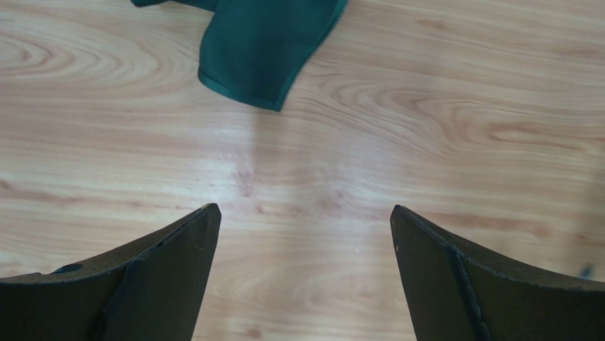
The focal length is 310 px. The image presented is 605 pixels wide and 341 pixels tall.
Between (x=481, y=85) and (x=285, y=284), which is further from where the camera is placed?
(x=285, y=284)

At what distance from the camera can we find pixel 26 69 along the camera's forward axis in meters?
0.25

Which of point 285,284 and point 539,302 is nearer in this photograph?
point 539,302

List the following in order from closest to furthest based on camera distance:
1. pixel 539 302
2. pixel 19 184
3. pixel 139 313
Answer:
pixel 539 302, pixel 139 313, pixel 19 184

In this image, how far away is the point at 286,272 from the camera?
12.29 inches

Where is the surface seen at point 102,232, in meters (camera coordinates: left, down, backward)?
(0.193, 0.055, -0.286)

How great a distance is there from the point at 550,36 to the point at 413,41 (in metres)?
0.13

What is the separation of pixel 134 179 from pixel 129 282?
23.3 cm

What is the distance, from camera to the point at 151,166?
0.901ft

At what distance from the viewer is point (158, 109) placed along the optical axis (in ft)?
0.86

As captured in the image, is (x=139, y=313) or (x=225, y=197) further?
(x=225, y=197)

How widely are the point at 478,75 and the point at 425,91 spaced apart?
5.1 cm

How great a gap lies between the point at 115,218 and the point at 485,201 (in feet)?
1.19

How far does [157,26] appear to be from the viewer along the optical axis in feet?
0.81

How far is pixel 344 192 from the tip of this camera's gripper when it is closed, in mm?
151

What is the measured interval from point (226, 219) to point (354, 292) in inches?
6.10

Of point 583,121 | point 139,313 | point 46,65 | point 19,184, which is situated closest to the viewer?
point 139,313

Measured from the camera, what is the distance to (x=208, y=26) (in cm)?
24.6

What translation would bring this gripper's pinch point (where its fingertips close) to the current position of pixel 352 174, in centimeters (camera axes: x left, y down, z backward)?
(-4.4, -1.8, -14.3)

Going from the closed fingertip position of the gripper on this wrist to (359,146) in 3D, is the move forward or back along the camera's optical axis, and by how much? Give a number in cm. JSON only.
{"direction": "forward", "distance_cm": 13.6}

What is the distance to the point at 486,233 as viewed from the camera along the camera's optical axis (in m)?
0.32

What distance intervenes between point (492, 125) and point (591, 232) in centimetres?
17.6

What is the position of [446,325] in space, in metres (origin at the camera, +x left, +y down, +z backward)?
(-0.042, 0.045, -0.091)

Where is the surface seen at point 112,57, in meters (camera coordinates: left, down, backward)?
(0.160, -0.095, -0.250)

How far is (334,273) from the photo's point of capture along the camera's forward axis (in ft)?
1.04

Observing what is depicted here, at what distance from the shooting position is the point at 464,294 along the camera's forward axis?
0.264ft

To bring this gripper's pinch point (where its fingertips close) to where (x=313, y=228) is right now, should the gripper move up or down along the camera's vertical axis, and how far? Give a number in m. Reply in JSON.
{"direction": "down", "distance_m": 0.036}
